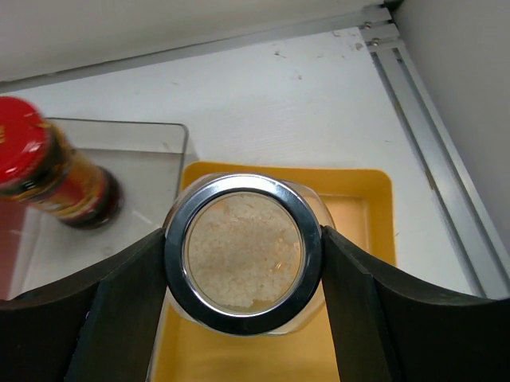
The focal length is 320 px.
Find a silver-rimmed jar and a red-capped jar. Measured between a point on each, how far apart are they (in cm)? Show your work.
Silver-rimmed jar: pixel (243, 250), depth ≈ 15.5 cm
Red-capped jar: pixel (45, 174), depth ≈ 21.1 cm
Gap in the image plane ≈ 14.2 cm
Depth gap = 21.1 − 15.5 = 5.6 cm
Total distance = √(gap in the image plane² + depth gap²) = √(14.2² + 5.6²) = 15.3 cm
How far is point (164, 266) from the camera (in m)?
0.13
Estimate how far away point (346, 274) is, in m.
0.10
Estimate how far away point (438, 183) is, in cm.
33.3
